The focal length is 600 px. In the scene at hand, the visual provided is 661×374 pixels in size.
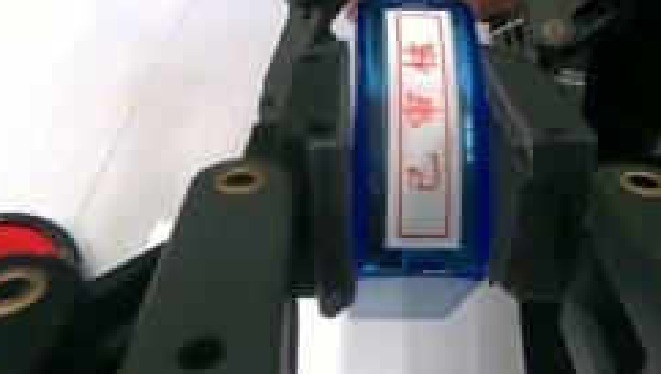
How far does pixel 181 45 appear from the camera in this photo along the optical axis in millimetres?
352

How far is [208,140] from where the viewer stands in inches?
12.11

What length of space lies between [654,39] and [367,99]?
34.0 centimetres

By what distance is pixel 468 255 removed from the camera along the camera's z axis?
0.296 feet

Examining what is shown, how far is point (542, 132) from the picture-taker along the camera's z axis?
3.14 inches

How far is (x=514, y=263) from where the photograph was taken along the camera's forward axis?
88mm

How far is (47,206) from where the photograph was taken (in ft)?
0.900

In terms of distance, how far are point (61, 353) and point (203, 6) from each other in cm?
34.9

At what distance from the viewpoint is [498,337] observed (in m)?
0.255

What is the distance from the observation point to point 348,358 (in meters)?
0.242

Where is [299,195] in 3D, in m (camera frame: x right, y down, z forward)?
(-0.004, 0.001, 0.084)

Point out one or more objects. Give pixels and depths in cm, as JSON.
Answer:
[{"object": "blue stamp", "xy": [419, 162], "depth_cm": 8.8}]

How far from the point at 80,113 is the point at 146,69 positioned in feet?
0.149

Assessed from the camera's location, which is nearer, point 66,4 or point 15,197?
point 15,197

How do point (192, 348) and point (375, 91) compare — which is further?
point (375, 91)

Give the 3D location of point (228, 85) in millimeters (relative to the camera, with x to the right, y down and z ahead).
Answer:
(-57, -57, 335)

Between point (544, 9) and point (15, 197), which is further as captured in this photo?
point (15, 197)

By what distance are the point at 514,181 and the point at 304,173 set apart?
3.0 centimetres
